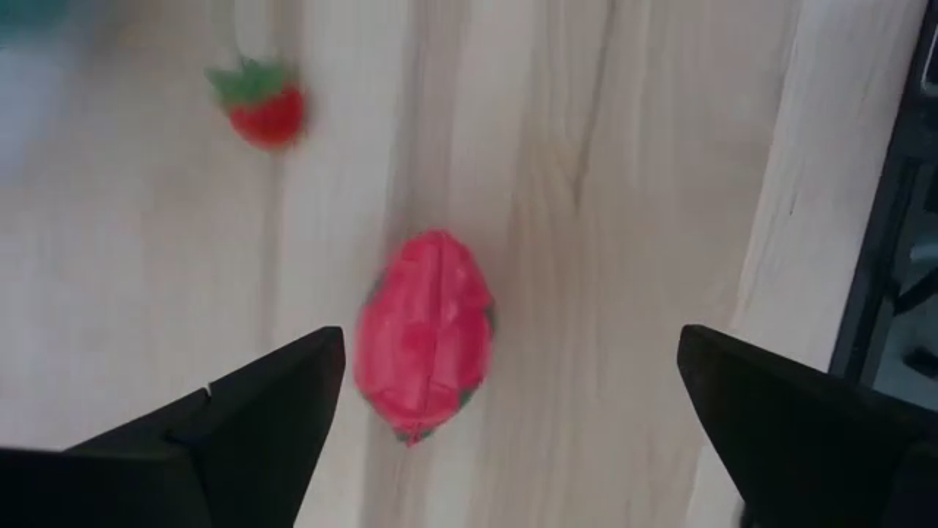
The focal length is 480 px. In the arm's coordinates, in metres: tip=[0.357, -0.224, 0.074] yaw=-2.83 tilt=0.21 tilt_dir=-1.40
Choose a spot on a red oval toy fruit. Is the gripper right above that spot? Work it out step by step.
Red oval toy fruit: at (425, 323)
Spot straight below the gripper: (493, 290)
Gap right in the picture ≈ -0.024 m
Gap up in the picture ≈ -0.003 m
Picture right, in the arm's axes = (cos(yaw), sin(yaw)) = (cos(-2.83), sin(-2.83)) = (-0.952, -0.307)
Picture up, in the arm's axes = (-sin(yaw), cos(yaw)) = (0.307, -0.952)
Move = gap right * picture right + gap up * picture up = -0.024 * (-0.952, -0.307) + (-0.003) * (0.307, -0.952) = (0.022, 0.010) m
Target = tip + move = (0.357, -0.224) + (0.022, 0.010) = (0.379, -0.214) m
Length of the move = sqrt(0.022^2 + 0.010^2) = 0.024 m
Lined up (within 0.02 m)? 0.024 >= 0.02, so no
